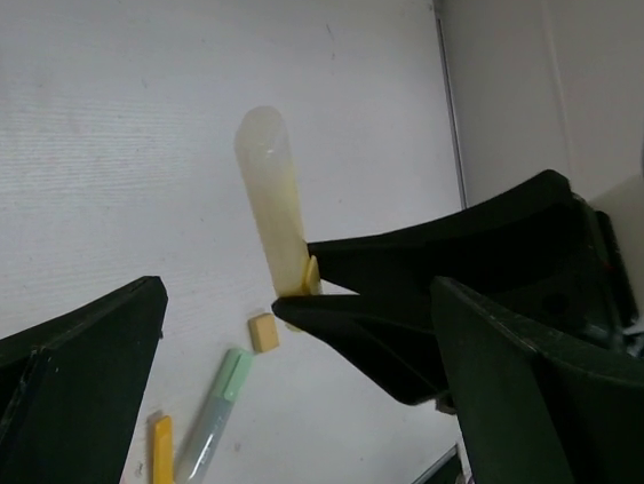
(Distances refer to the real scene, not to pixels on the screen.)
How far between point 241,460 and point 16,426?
1.223 feet

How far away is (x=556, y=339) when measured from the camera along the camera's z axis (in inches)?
3.60

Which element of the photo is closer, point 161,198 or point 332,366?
point 161,198

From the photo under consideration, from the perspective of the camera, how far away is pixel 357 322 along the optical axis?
0.183 m

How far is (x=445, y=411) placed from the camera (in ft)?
0.655

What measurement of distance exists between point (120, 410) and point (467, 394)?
9.1 centimetres

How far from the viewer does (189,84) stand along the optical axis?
39.6 centimetres

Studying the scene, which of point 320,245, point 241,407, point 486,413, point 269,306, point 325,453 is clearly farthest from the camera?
point 325,453

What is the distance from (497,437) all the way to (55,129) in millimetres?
341

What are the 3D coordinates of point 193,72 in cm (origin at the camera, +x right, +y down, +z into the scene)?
(-11.6, -15.3, 40.0)

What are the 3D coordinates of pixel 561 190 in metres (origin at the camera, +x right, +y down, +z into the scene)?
(0.091, -0.020, 0.170)

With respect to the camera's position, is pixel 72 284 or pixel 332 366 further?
pixel 332 366

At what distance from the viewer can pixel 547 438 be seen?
0.078m

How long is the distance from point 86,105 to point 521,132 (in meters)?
0.644

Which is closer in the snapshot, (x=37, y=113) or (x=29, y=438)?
(x=29, y=438)

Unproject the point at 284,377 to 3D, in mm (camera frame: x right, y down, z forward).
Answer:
(-38, 135, 450)

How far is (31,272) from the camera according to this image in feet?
0.987

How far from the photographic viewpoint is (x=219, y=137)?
1.360ft

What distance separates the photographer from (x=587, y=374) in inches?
2.70

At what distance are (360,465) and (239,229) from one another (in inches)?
12.29

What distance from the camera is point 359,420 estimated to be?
0.524 m

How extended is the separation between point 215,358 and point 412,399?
0.239 m

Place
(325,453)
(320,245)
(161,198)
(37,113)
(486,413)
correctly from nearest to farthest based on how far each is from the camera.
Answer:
(486,413) < (320,245) < (37,113) < (161,198) < (325,453)
